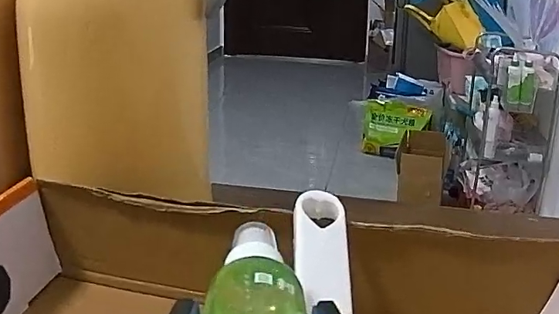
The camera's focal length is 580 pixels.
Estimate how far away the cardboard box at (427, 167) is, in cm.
211.9
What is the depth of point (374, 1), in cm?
418.8
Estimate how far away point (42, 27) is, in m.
0.356
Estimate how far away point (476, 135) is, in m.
1.957
